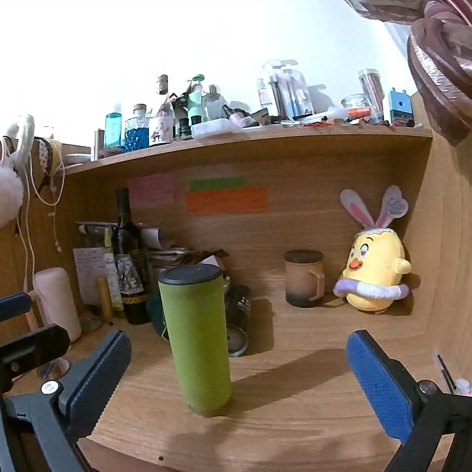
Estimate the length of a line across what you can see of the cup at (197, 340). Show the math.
Physical span ≈ 6.2 cm
Edges: (169, 342), (227, 338)
Span in pixels = √((227 − 169)² + (342 − 338)²) = 58 px
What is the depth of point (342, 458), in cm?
18.8
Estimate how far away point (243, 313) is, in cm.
45.0
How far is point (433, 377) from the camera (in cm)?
26.3
